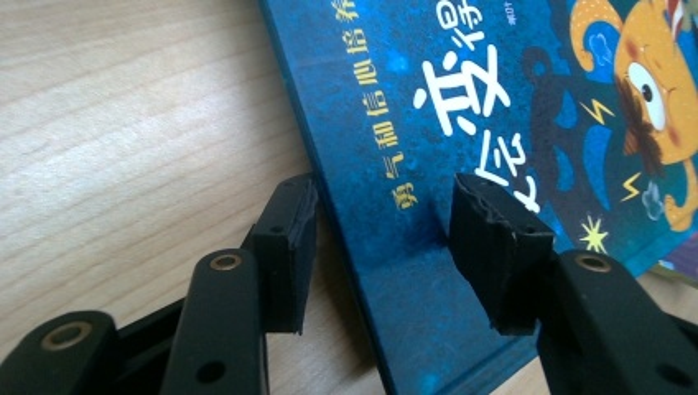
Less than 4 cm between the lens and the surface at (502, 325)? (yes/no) no
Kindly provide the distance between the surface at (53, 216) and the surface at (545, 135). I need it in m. 0.175 m
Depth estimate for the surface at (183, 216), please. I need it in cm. 10.5 cm
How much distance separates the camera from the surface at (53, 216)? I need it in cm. 9.2 cm
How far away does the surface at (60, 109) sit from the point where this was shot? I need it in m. 0.095 m
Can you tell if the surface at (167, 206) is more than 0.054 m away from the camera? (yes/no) yes
